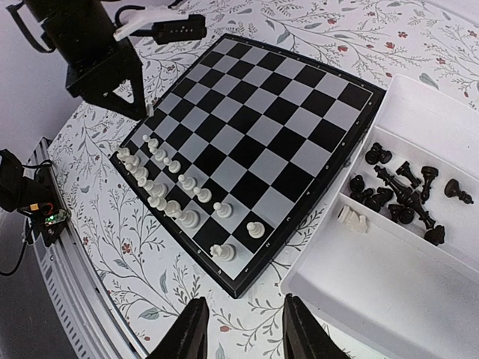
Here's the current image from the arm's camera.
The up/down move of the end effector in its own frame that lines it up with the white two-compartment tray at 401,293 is 9.1 cm down.
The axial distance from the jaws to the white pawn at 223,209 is 15.0 cm.
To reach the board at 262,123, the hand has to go right.
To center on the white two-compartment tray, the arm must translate right.
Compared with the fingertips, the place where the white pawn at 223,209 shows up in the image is higher.
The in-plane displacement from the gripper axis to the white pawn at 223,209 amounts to 1.8 cm left and 4.7 cm down.
